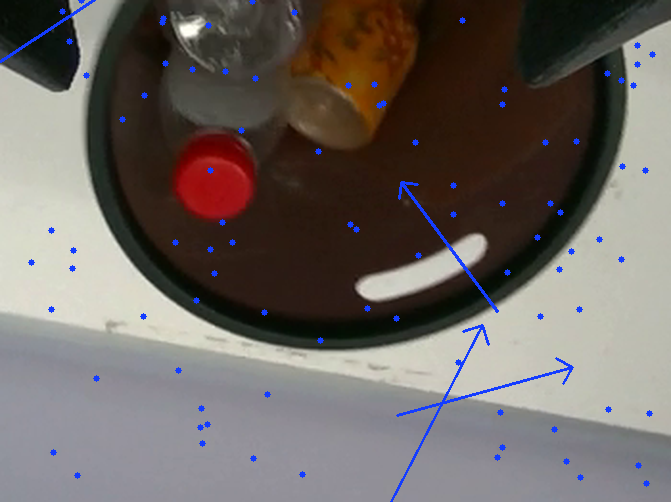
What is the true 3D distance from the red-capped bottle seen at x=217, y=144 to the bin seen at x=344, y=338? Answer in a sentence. The Euclidean distance from the red-capped bottle seen at x=217, y=144 to the bin seen at x=344, y=338 measures 3.9 inches.
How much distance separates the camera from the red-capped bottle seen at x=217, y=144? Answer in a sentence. The picture puts the red-capped bottle seen at x=217, y=144 at a depth of 11.3 inches.
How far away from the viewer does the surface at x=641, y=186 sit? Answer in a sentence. The surface at x=641, y=186 has a depth from the camera of 23.5 inches.
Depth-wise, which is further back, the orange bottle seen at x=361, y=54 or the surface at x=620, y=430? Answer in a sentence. Between the orange bottle seen at x=361, y=54 and the surface at x=620, y=430, the object deeper in the scene is the surface at x=620, y=430.
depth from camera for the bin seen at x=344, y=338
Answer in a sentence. Measured from the camera, the bin seen at x=344, y=338 is 12.8 inches away.
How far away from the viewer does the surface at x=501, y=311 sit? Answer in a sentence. The distance from the camera to the surface at x=501, y=311 is 25.8 inches.
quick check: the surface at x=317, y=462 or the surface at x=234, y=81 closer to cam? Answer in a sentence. Comparing how far the surface at x=317, y=462 and the surface at x=234, y=81 are from the camera, the nearer is the surface at x=234, y=81.
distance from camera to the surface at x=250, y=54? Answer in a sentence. From the viewpoint of this photo, the surface at x=250, y=54 is 11.4 inches away.
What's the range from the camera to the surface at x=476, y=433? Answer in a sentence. The distance between the lens and the surface at x=476, y=433 is 28.6 inches.
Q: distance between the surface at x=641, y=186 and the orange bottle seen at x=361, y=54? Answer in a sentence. In the real scene, the surface at x=641, y=186 and the orange bottle seen at x=361, y=54 are separated by 12.2 inches, point to point.
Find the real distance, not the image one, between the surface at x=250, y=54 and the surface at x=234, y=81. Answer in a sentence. The direct distance between the surface at x=250, y=54 and the surface at x=234, y=81 works out to 0.6 inches.
